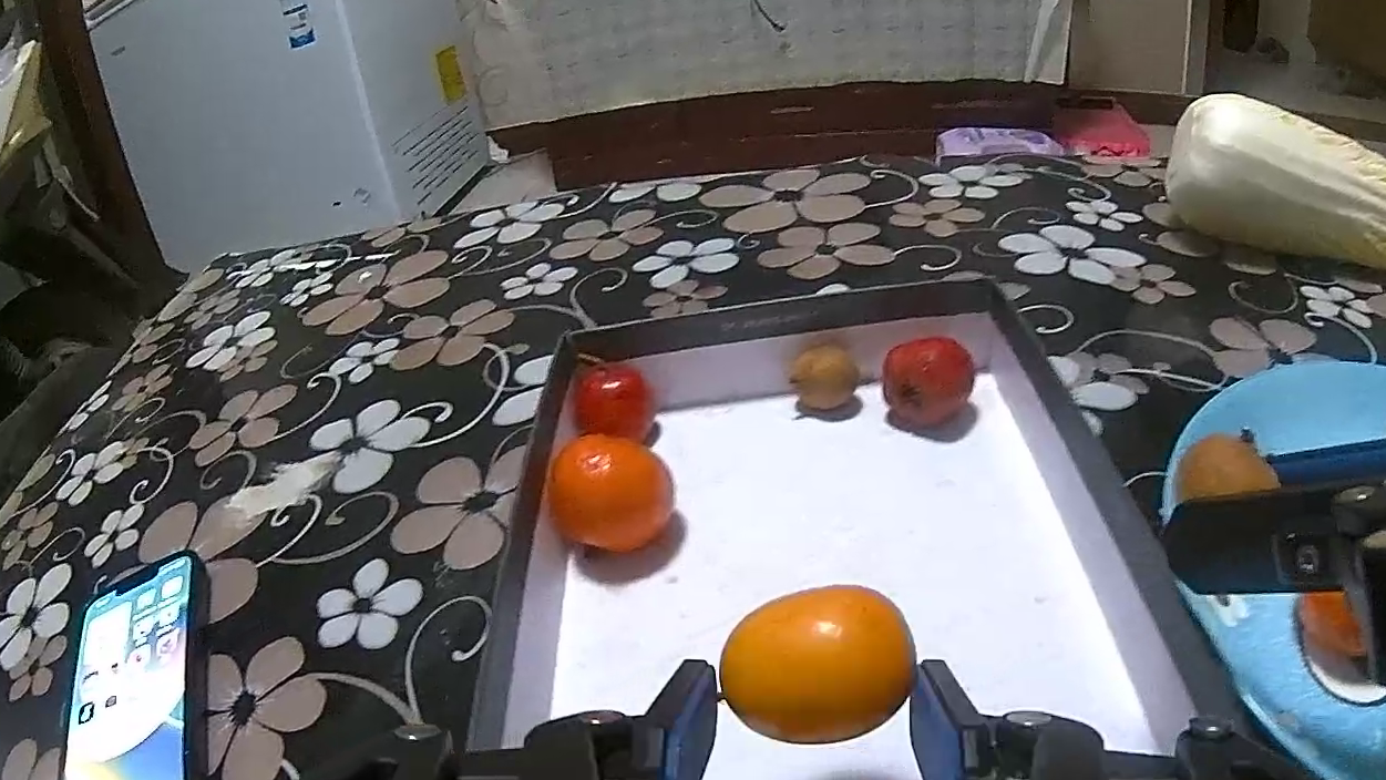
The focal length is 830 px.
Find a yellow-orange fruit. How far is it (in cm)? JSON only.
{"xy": [818, 664], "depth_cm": 14.3}
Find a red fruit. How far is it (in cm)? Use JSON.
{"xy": [615, 399], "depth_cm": 30.4}
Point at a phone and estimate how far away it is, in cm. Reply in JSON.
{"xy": [134, 710], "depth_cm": 21.9}
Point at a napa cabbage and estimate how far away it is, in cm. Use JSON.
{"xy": [1316, 190], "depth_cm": 36.8}
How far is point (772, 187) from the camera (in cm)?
52.0
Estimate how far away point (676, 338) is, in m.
0.318
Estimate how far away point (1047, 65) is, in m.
1.547
